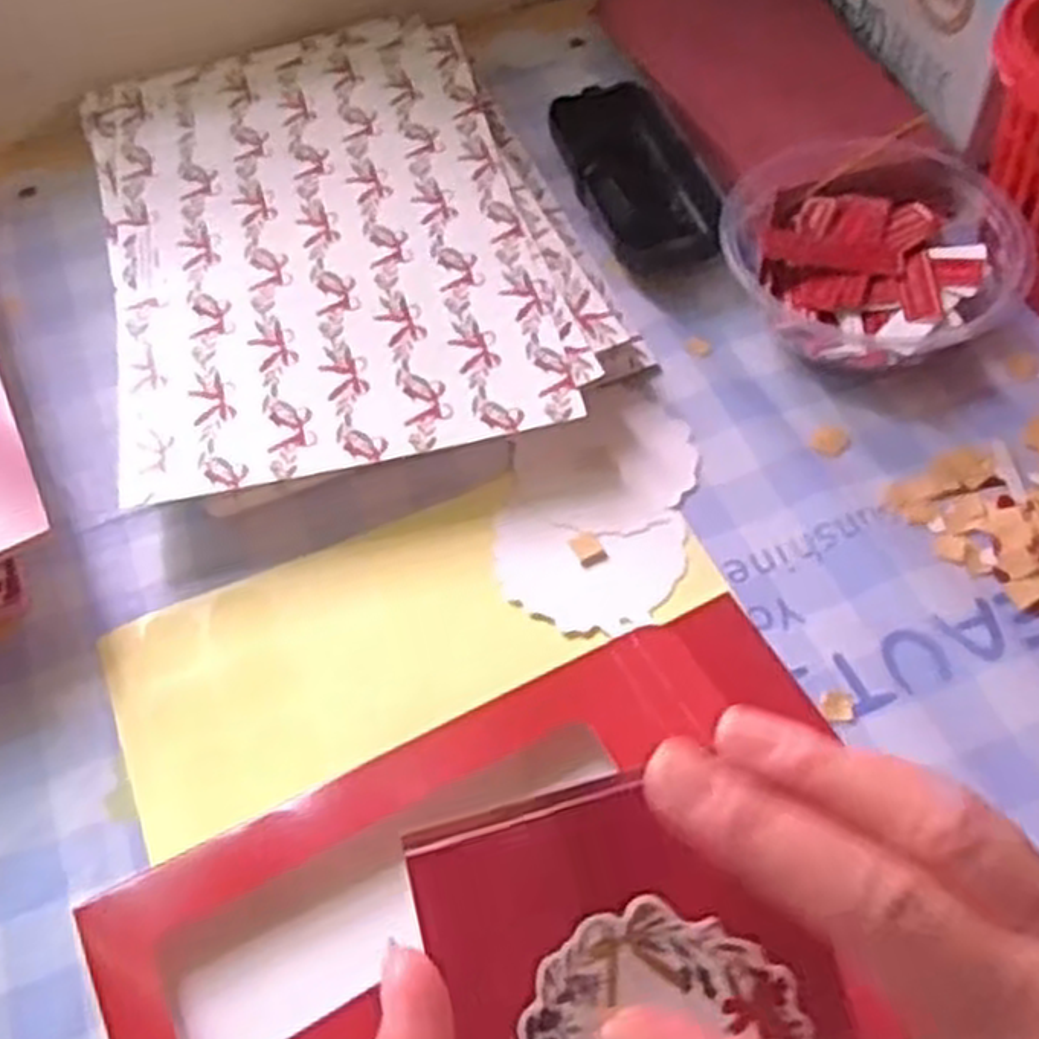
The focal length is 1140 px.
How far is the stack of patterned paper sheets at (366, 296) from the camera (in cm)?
50.8
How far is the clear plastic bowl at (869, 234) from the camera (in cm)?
47.3
